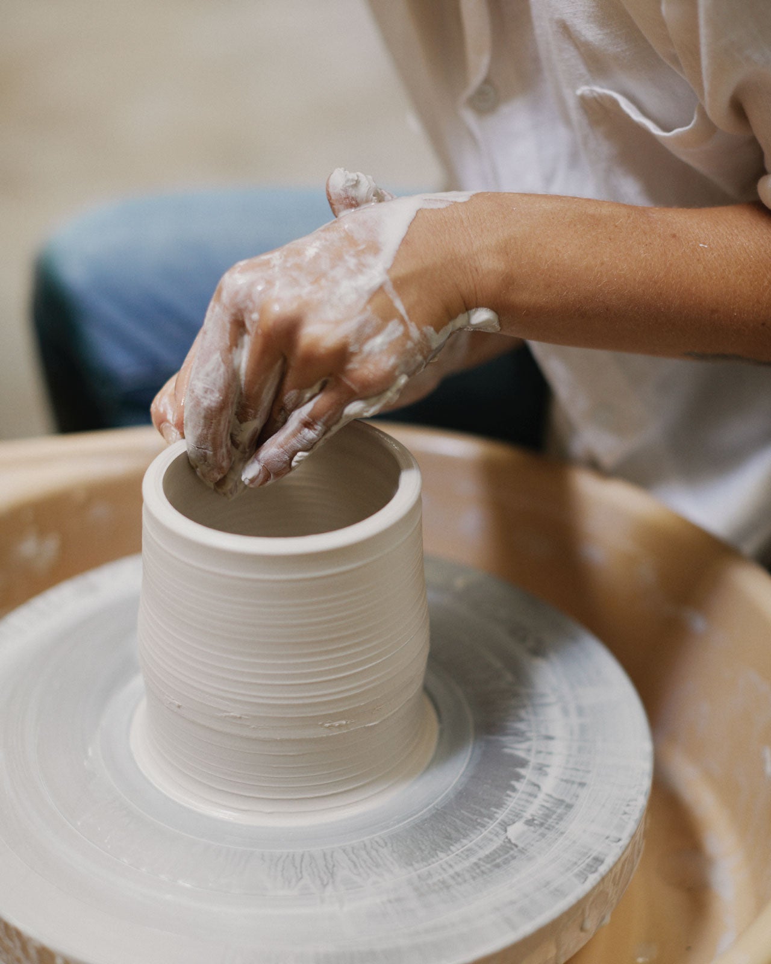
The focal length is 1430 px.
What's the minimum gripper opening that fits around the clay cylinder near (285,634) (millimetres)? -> I'd say 109 mm.
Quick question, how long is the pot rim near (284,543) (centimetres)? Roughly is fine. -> It's 10 cm long.
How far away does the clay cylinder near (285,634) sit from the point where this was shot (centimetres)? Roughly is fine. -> The camera is 52 cm from the clay cylinder near (285,634).
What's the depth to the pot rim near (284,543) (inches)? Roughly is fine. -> The camera is 20 in from the pot rim near (284,543).
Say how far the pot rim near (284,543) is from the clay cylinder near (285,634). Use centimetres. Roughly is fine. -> I'd say 3 cm.
